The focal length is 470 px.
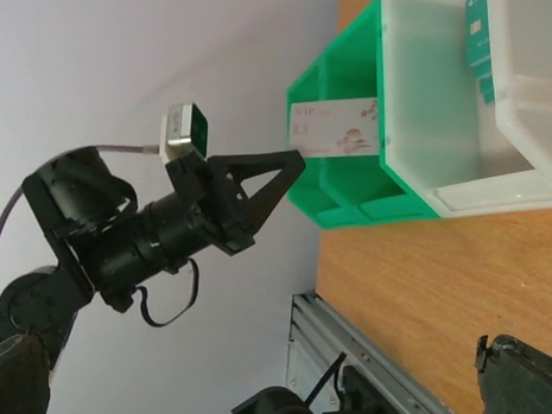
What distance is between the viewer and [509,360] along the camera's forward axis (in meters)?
0.084

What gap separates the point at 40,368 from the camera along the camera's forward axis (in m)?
0.092

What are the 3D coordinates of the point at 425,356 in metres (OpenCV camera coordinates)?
(0.136, 0.136, 0.431)

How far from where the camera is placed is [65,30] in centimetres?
60.5

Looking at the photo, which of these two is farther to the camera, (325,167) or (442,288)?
(325,167)

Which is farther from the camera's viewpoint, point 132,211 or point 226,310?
point 226,310

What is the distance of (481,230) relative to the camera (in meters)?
0.367

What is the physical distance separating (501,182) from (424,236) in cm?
15.7

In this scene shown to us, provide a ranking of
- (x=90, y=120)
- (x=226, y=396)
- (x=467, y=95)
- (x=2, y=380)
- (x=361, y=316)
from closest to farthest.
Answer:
(x=2, y=380) < (x=467, y=95) < (x=361, y=316) < (x=90, y=120) < (x=226, y=396)

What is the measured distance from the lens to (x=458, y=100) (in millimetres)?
361

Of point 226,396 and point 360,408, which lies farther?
point 226,396

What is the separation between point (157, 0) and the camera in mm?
632

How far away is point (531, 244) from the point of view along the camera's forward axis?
321 mm

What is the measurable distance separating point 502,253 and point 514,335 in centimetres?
5.7

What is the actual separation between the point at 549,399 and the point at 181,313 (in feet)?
2.161

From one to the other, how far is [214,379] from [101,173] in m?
0.490

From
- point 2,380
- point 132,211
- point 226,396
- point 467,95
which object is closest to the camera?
point 2,380

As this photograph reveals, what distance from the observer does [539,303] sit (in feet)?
1.029

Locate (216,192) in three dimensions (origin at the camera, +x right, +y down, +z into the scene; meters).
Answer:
(-0.049, -0.012, 0.382)

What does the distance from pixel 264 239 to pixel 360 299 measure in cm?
22.5

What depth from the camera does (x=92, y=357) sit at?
690mm

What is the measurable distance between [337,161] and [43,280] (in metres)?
0.282

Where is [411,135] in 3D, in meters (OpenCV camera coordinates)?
(0.100, -0.053, 0.347)
